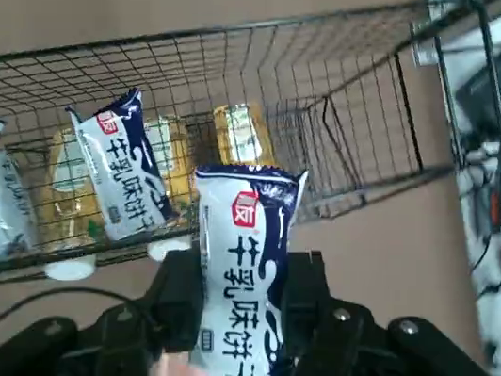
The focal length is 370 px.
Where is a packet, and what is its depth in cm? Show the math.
Position in the image: (111, 138)
Edge pixels: (106, 107), (143, 231)
Size in pixels = √((143 - 106)² + (231 - 107)²) = 129 px
Physical size ≈ 8.2 cm
Distance from the camera = focal length · physical size / size in pixels = 370 · 8.2 / 129 = 23.5 cm
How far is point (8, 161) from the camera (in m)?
0.23
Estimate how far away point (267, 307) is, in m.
0.12
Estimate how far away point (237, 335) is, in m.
0.12
